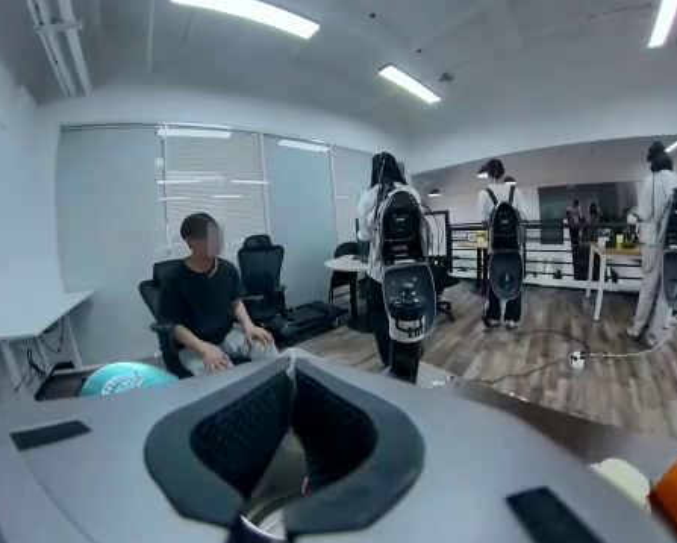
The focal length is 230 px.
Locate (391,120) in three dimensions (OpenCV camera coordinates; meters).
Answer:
(1.130, -2.886, 3.959)

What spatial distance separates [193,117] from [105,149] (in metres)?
0.98

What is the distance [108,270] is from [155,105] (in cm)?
177.6

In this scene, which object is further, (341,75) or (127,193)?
(341,75)

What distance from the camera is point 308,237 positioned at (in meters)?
2.95

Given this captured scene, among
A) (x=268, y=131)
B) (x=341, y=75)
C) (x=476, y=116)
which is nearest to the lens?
(x=268, y=131)

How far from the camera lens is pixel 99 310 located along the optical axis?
144.3 cm

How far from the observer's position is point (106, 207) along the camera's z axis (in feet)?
4.63

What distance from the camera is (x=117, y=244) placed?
5.003 ft

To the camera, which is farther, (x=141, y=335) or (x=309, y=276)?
(x=309, y=276)

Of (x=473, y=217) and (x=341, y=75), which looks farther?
(x=473, y=217)

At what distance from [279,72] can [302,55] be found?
0.39 meters

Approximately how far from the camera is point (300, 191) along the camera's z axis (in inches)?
110.88

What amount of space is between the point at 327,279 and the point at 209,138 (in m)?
2.33

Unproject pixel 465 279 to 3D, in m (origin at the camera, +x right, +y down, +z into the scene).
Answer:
(2.391, 0.182, 4.178)

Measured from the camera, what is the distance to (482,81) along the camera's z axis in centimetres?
296.4

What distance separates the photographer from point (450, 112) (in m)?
3.61

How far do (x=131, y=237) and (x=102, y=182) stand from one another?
2.023ft

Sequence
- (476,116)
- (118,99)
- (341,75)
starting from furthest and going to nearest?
1. (476,116)
2. (341,75)
3. (118,99)

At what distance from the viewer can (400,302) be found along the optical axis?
50.7cm

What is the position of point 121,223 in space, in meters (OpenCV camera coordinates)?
(-2.003, -0.416, 1.533)

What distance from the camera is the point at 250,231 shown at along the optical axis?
7.979 feet

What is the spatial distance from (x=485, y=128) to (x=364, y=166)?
7.570 feet
